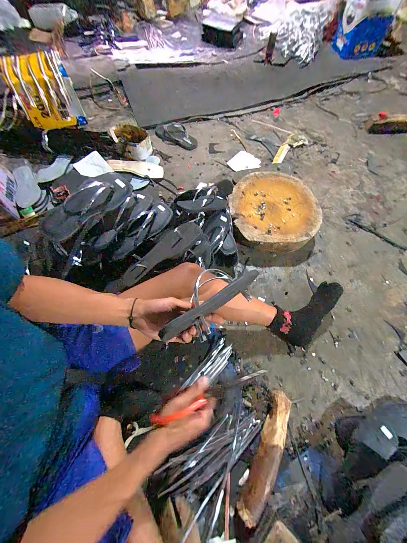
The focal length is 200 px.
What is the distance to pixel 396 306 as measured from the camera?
713 mm

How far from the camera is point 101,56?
57.14 inches

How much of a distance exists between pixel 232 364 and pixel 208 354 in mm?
82

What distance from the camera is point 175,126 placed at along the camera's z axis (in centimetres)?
110.3

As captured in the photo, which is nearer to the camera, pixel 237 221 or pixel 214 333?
pixel 214 333

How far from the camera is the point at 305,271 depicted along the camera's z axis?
0.75 metres

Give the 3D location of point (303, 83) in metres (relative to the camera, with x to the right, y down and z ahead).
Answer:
(0.879, -1.644, 1.775)

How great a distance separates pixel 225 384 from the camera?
0.60 metres

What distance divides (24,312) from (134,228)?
12.72 inches

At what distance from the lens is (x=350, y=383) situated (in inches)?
23.88

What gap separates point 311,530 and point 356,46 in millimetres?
2737

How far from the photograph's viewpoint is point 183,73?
57.72 inches

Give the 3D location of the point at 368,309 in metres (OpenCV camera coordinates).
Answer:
(0.600, 0.139, 0.737)

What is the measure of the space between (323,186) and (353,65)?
146.8 cm

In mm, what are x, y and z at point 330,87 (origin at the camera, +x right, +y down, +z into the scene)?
(852, -1233, 1361)

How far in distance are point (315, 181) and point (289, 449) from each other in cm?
117.7

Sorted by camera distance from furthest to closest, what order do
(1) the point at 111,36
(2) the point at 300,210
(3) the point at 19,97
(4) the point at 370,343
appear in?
1. (1) the point at 111,36
2. (3) the point at 19,97
3. (2) the point at 300,210
4. (4) the point at 370,343

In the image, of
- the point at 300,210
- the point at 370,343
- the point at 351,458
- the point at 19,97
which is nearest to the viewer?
the point at 351,458

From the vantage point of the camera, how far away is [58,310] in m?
0.36

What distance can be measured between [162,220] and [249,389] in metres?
0.57

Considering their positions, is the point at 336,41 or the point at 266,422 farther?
the point at 336,41

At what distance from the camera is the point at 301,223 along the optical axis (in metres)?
0.76

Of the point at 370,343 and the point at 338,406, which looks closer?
the point at 338,406
